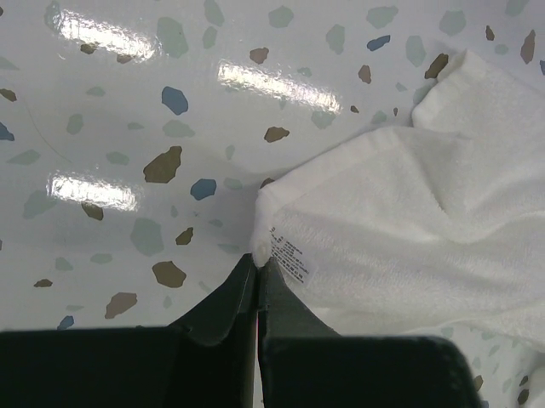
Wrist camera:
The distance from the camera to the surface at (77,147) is 17.2 cm.
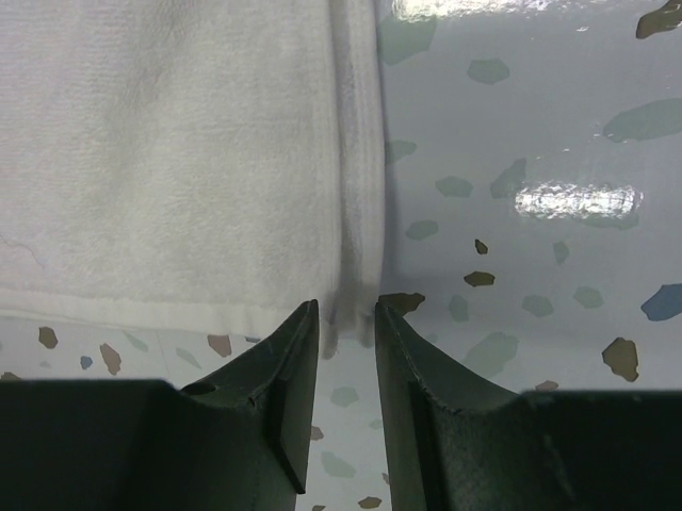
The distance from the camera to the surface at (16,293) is 20.7 cm.
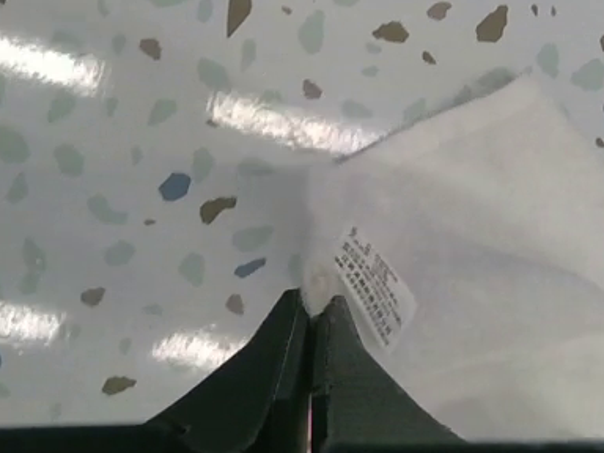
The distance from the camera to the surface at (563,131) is 33.3 cm.
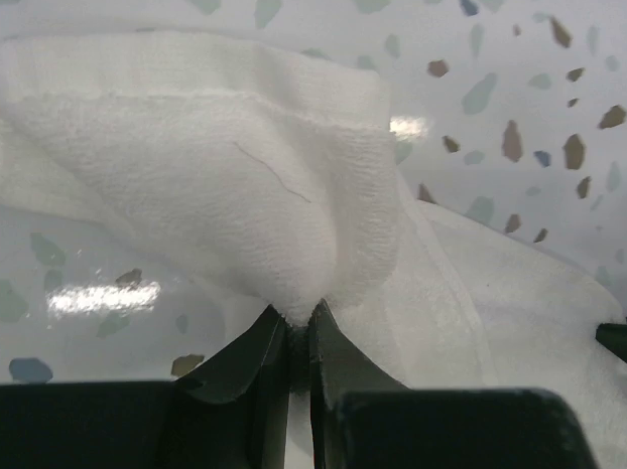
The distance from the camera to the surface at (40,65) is 13.4 cm.
